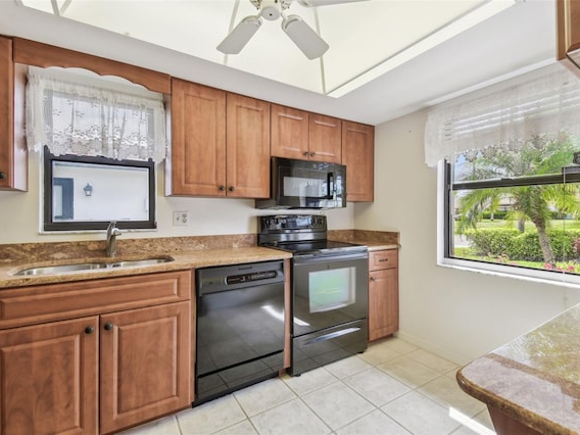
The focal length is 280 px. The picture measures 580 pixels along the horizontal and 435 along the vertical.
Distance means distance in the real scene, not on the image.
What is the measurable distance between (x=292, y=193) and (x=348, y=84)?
93 centimetres

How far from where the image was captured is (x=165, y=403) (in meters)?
1.67

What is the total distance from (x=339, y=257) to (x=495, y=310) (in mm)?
1181

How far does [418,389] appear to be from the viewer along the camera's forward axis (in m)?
1.91

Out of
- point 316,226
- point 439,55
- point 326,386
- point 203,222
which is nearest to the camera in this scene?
point 439,55

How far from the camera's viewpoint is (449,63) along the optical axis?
170 centimetres

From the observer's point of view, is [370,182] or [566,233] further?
[370,182]

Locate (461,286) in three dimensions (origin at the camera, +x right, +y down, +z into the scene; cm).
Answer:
(138, 55, 222)

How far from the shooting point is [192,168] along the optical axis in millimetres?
2046

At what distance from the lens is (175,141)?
6.49 feet

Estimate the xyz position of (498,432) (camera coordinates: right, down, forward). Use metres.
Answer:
(0.46, 0.47, 0.60)

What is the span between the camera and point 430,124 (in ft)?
7.76

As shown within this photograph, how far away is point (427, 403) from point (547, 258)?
4.11ft

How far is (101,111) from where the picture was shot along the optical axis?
1.90 meters

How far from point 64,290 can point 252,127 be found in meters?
1.61

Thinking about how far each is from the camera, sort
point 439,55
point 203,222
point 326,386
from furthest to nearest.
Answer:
1. point 203,222
2. point 326,386
3. point 439,55

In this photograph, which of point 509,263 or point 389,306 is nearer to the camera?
point 509,263

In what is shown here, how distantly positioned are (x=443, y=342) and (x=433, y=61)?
2149 mm

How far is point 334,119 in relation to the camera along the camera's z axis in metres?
2.72

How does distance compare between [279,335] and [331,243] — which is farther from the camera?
[331,243]

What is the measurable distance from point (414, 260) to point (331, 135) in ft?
4.66

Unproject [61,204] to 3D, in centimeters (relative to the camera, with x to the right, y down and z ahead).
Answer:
(-154, -9, 195)

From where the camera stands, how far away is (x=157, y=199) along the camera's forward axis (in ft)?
7.20
